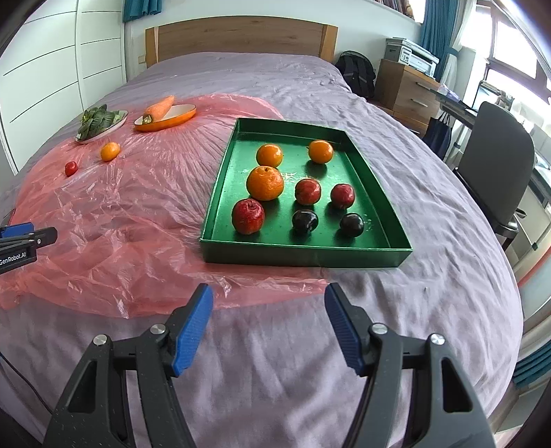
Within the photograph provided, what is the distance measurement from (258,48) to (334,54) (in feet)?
1.998

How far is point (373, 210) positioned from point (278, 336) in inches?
8.54

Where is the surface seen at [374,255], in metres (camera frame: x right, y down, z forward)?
(0.101, 0.031, 0.200)

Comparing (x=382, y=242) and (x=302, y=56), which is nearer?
(x=382, y=242)

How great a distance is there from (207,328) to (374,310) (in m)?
0.150

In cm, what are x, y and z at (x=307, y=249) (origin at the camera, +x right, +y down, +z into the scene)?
(2.8, 2.2, 18.8)

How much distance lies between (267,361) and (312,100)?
767mm

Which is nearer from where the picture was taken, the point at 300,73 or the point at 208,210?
the point at 208,210

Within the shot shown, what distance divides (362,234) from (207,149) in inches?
10.82

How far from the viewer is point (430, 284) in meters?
0.192

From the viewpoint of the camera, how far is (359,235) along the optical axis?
245mm

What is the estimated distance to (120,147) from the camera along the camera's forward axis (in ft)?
1.131

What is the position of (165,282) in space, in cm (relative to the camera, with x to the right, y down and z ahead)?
(-9.1, 4.8, 15.6)

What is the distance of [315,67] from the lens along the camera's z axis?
3.672 feet

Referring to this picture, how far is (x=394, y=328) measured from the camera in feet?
0.520

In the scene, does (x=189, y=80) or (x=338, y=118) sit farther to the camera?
(x=189, y=80)

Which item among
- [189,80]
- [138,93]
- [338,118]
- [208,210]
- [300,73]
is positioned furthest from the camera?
[300,73]

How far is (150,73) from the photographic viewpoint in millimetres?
992

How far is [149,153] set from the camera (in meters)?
0.315

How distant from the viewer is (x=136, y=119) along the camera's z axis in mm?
471

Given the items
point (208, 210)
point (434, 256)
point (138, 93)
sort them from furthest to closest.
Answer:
1. point (138, 93)
2. point (434, 256)
3. point (208, 210)

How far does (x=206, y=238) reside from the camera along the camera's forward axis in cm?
19.5

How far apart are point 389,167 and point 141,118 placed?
0.623 m
